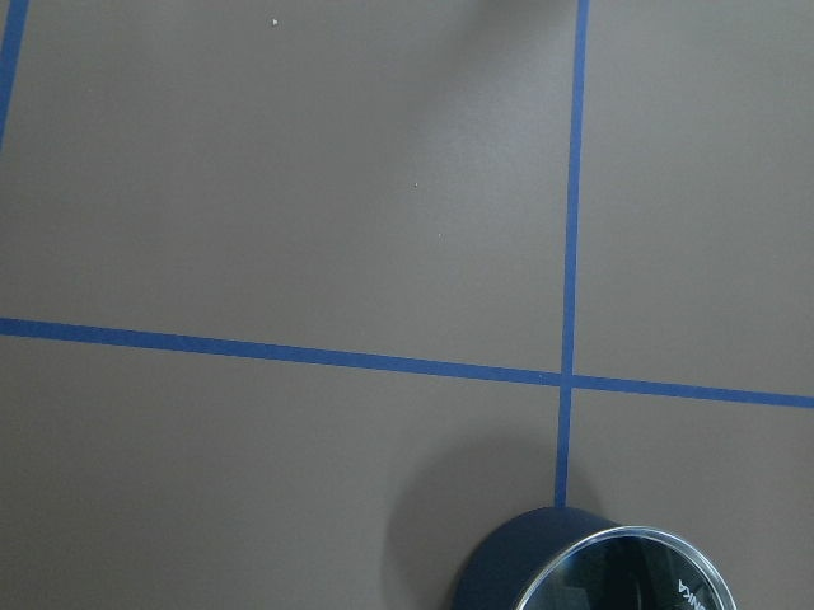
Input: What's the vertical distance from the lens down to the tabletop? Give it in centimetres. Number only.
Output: 40.0
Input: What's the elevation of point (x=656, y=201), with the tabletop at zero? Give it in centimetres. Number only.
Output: 0.0
